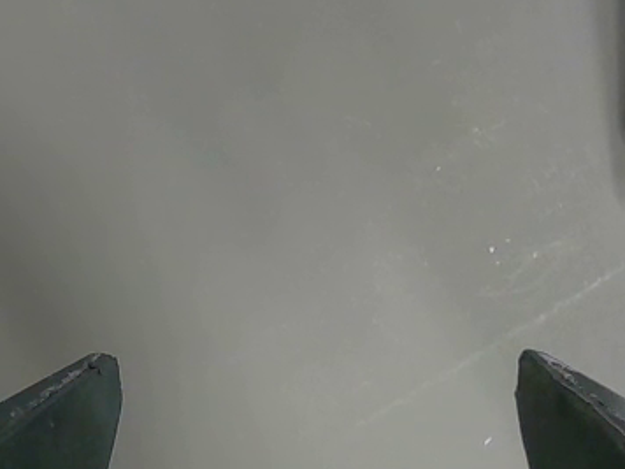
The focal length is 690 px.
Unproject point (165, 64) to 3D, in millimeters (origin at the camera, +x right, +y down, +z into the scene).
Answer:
(-60, -69, 286)

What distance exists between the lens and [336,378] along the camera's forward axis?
1.018 feet

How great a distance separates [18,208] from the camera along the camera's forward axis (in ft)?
0.927

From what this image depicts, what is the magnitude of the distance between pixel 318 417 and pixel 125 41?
0.598 ft

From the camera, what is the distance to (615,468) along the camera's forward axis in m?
0.097

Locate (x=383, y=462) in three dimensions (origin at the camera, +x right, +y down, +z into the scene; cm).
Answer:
(3.4, 10.8, 31.8)

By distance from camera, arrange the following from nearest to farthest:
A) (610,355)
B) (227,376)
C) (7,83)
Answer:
1. (7,83)
2. (227,376)
3. (610,355)

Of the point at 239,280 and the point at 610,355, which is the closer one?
the point at 239,280

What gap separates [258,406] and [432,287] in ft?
0.314

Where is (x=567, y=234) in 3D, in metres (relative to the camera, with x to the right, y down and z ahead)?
(0.119, 0.000, 0.320)

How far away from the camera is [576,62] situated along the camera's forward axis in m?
0.312

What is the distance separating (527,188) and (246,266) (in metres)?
0.132

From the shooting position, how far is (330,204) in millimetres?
302

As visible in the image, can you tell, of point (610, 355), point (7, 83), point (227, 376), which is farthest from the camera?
point (610, 355)

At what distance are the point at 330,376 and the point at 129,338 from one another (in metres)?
0.091

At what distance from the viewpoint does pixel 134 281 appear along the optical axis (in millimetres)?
292

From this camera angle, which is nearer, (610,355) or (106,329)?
(106,329)

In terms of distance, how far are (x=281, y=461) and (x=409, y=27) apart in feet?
0.660

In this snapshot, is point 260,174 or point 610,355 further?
point 610,355

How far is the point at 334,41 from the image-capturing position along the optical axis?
29.5 centimetres

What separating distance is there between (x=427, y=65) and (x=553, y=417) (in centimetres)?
20.8

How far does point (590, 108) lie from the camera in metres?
0.315

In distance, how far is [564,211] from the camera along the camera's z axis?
319mm
